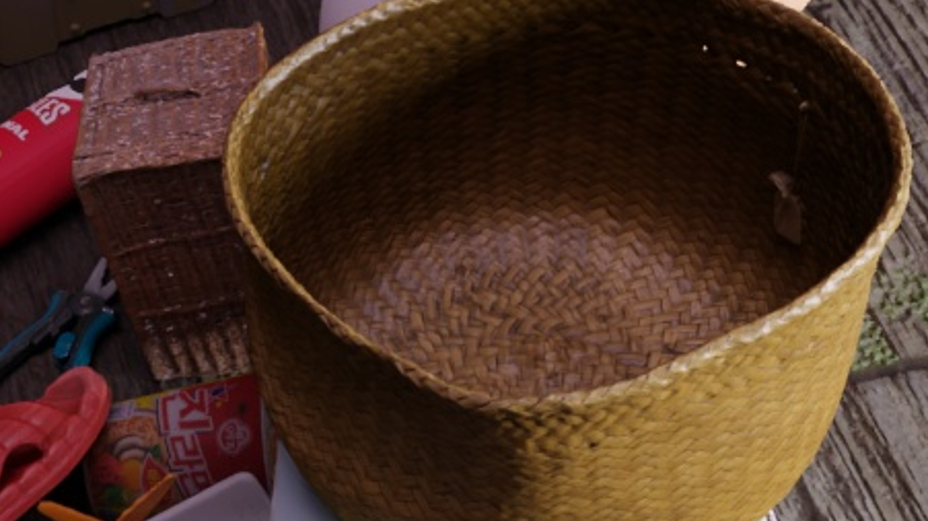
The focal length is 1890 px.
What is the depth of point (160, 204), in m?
1.071
